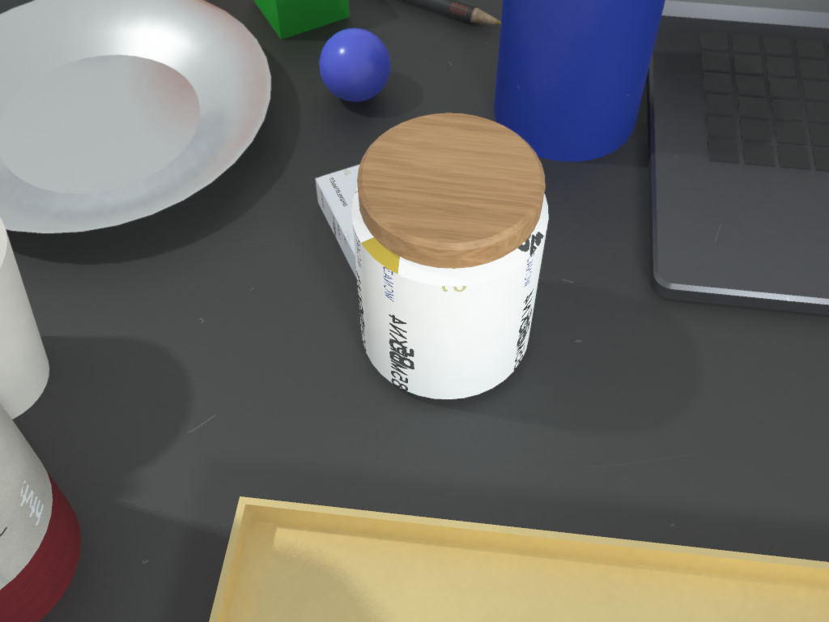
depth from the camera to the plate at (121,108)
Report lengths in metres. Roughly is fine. Close to 0.56 m.
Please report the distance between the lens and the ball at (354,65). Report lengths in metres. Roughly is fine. Somewhere near 0.54 m.
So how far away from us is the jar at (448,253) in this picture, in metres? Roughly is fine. I'd estimate 0.36 m.
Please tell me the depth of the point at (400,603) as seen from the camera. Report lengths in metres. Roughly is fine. I'd estimate 0.39 m.
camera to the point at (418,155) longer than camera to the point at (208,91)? No.
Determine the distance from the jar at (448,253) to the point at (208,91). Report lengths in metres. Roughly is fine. That's roughly 0.27 m.
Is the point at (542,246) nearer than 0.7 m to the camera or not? Yes.
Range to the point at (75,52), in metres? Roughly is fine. Close to 0.59 m.
